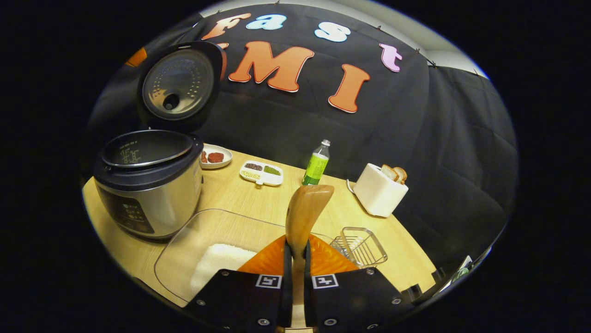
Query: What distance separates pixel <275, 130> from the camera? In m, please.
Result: The camera is 0.675 meters from pixel <275, 130>.
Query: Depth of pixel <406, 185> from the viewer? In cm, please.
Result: 72.0 centimeters, roughly.
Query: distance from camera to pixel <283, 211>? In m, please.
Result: Looks like 0.373 meters.
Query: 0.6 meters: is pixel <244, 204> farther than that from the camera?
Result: no
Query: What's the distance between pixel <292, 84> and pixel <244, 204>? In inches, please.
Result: It's about 23.7 inches.
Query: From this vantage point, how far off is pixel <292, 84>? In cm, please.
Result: I'd estimate 57.3 centimeters.
